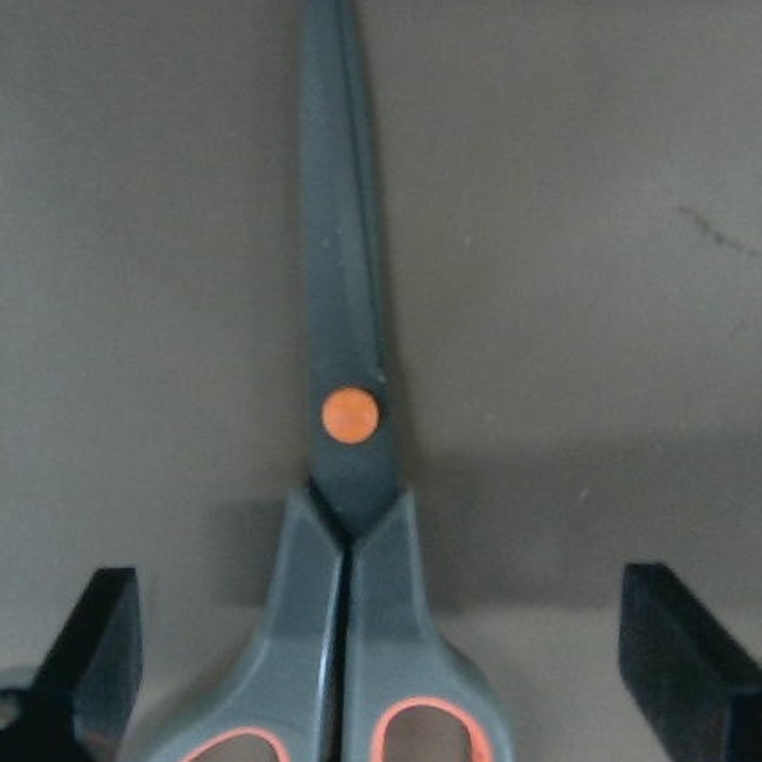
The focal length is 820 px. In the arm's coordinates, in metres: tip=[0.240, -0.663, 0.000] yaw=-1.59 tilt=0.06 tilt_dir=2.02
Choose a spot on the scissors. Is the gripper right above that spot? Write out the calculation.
Scissors: at (348, 654)
Going straight down, the gripper lands at: (374, 650)
Error right in the picture ≈ -0.005 m
Error up in the picture ≈ 0.002 m
Picture right, in the arm's axes = (cos(yaw), sin(yaw)) = (cos(-1.59), sin(-1.59)) = (-0.019, -1.000)
Picture up, in the arm's axes = (-sin(yaw), cos(yaw)) = (1.000, -0.019)
Move = error right * picture right + error up * picture up = -0.005 * (-0.019, -1.000) + 0.002 * (1.000, -0.019) = (0.002, 0.005) m
Target = tip + move = (0.240, -0.663) + (0.002, 0.005) = (0.242, -0.658) m
Length of the move = sqrt(0.002^2 + 0.005^2) = 0.005 m
Lined up (within 0.02 m)? 0.005 < 0.02, so yes
